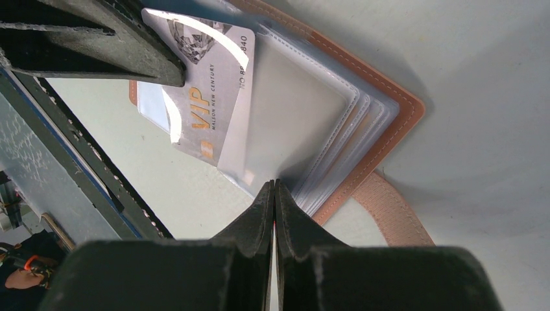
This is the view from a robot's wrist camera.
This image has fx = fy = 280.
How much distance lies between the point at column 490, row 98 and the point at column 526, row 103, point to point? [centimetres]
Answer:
1.0 cm
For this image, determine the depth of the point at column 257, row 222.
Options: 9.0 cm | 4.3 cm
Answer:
9.0 cm
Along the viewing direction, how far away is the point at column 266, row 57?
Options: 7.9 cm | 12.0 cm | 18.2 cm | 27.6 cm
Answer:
12.0 cm
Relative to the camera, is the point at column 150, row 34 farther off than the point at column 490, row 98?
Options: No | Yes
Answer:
Yes
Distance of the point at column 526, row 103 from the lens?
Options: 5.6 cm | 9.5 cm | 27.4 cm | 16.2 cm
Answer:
9.5 cm
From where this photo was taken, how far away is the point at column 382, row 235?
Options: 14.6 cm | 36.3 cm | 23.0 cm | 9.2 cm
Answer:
14.6 cm
